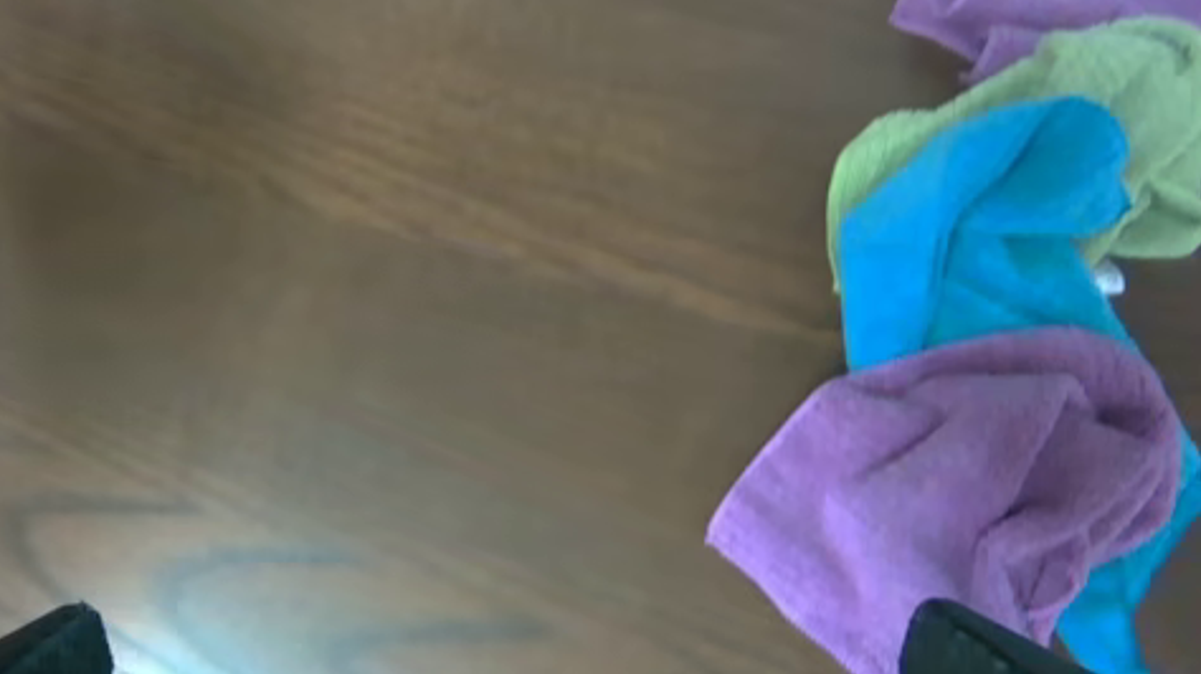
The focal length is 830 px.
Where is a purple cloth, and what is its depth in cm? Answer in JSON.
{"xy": [966, 472], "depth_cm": 36.0}
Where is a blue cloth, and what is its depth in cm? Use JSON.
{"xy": [961, 257], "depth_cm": 39.8}
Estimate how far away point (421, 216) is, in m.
0.473
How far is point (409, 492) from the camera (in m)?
0.429
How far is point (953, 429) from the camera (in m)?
0.366
